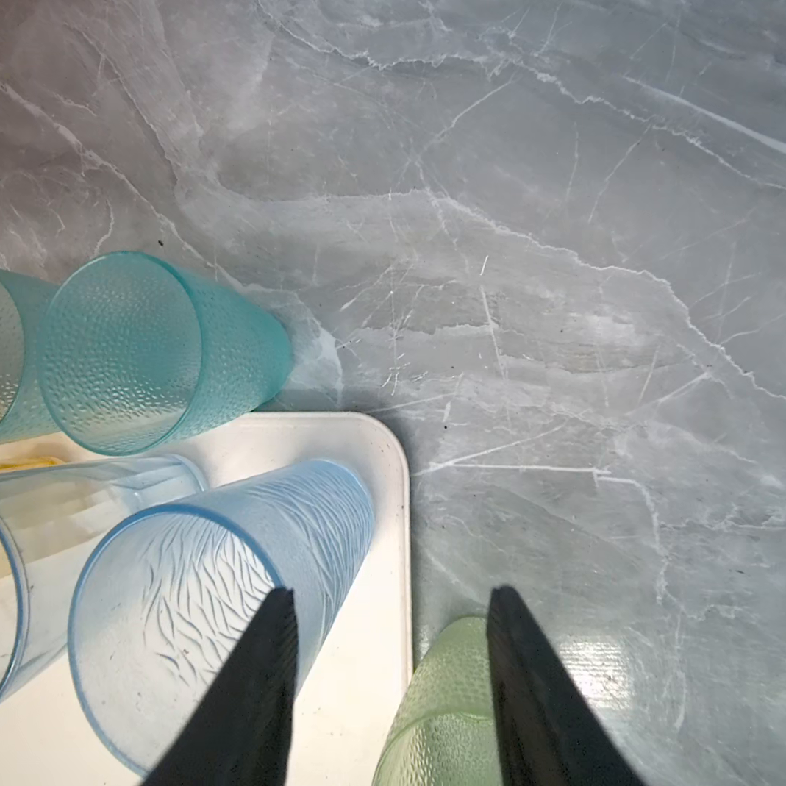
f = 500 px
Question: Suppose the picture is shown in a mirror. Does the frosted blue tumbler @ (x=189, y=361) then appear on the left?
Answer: No.

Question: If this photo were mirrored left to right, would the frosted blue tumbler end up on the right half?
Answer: Yes.

